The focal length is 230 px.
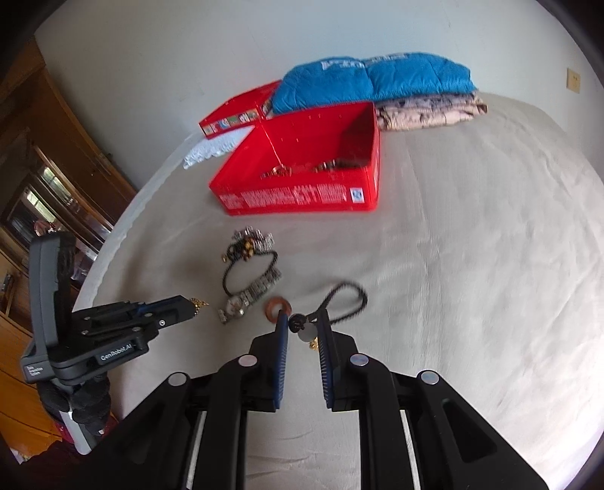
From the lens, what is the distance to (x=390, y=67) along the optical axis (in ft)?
1.11

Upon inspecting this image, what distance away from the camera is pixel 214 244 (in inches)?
13.90

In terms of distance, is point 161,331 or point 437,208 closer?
point 437,208

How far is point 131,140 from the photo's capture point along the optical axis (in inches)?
38.31

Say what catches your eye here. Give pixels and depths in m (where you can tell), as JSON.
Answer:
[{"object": "bed", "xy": [472, 264], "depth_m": 0.203}, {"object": "black cord", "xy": [342, 302]}]

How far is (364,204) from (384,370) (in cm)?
24.4

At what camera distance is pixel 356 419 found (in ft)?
0.54

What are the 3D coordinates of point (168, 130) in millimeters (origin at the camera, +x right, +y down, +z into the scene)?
(-667, -634, 895)

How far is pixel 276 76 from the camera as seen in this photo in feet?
2.04

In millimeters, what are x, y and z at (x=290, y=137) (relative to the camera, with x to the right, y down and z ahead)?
(-25, -263, 462)

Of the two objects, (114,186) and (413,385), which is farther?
(114,186)

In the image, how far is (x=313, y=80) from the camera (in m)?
0.42

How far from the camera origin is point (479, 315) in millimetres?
173

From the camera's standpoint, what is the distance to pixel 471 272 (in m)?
0.20

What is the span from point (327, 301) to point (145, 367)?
0.949 ft

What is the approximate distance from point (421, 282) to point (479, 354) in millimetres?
97

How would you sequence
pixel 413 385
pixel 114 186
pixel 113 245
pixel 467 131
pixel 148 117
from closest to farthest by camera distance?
pixel 413 385, pixel 467 131, pixel 113 245, pixel 148 117, pixel 114 186

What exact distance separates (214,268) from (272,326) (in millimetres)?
136
